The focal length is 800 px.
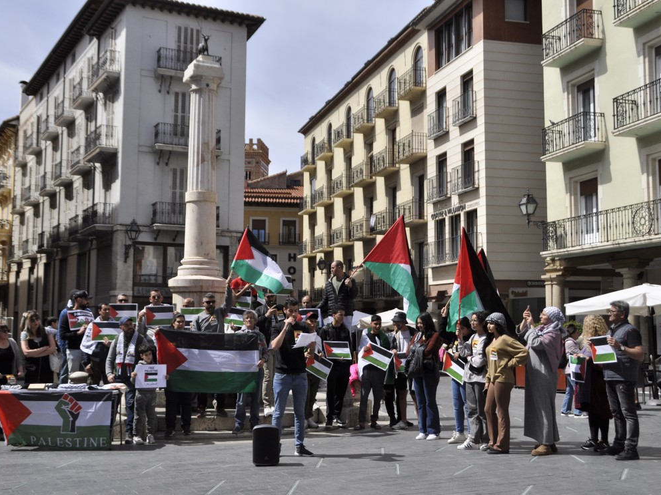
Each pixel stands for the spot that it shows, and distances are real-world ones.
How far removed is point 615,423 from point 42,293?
43.2 metres

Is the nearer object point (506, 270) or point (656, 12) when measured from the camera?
point (656, 12)

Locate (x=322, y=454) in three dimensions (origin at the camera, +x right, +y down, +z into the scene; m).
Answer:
(-0.10, 2.76, 10.62)

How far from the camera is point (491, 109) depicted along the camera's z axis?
3173 cm

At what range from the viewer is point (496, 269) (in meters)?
31.5

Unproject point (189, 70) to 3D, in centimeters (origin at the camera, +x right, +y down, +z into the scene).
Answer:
(-315, -396, 1776)

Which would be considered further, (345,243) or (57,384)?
(345,243)

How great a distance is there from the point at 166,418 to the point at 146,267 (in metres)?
25.3

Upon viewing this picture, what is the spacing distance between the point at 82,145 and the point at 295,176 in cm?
3133

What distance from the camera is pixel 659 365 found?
21204 mm

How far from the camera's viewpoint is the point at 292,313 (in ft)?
37.0

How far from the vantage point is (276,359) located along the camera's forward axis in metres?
10.7

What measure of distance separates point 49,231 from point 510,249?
1135 inches

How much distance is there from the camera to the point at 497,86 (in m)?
31.9

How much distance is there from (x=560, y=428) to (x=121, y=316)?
26.0 ft

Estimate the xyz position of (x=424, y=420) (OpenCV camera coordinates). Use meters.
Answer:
(1.43, 2.64, 12.15)

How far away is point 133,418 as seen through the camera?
11604mm

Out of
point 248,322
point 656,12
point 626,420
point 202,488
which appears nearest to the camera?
point 202,488

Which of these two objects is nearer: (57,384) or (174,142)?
(57,384)

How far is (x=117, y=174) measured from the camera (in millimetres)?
36878

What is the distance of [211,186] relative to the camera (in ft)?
58.5

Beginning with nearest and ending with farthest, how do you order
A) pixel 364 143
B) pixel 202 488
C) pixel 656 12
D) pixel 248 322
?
pixel 202 488, pixel 248 322, pixel 656 12, pixel 364 143

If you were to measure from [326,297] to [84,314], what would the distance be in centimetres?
433
